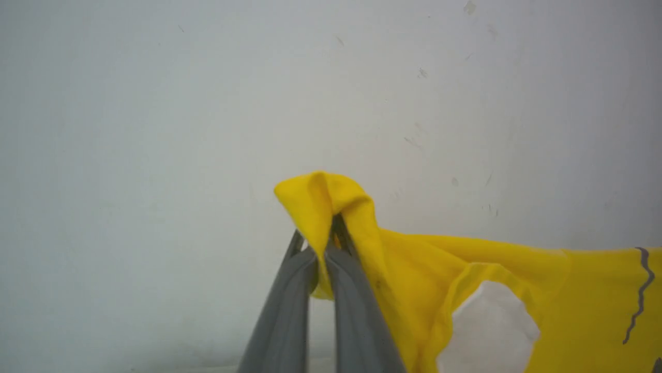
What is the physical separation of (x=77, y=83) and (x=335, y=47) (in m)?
0.376

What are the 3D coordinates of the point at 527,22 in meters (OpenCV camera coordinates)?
(0.332, -0.264, 0.415)

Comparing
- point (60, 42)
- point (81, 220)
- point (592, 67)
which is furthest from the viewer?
point (592, 67)

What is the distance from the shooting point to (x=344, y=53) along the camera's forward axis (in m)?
0.388

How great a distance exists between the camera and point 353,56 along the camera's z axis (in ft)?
1.286

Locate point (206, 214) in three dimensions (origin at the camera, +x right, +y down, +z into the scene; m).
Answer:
(-0.204, 0.059, 0.422)

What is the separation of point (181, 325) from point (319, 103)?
45.2cm

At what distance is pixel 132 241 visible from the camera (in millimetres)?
407

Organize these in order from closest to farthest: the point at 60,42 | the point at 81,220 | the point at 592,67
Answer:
the point at 60,42, the point at 81,220, the point at 592,67

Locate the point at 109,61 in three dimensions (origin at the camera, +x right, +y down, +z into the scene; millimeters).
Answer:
(-312, -166, 348)

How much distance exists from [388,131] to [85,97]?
0.466m

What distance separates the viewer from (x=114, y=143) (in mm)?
377

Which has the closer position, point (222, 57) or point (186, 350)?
point (222, 57)

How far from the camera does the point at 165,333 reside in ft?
1.433

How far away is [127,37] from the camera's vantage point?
34.5 cm

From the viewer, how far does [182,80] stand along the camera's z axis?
0.368 m

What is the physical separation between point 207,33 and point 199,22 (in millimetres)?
18

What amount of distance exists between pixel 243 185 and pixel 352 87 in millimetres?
237

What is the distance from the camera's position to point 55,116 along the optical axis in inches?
14.31

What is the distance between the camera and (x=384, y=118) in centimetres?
43.4

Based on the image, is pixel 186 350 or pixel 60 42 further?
pixel 186 350

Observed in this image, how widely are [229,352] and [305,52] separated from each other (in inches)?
20.99

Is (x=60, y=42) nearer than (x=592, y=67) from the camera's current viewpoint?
Yes
